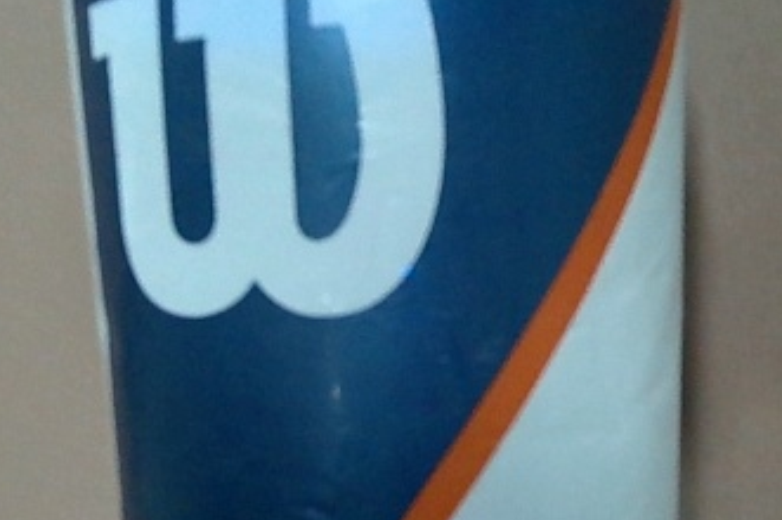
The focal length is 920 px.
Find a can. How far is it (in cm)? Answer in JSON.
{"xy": [374, 31], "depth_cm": 8.4}
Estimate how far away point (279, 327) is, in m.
0.09
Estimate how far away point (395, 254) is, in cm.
8.8
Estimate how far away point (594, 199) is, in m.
0.09
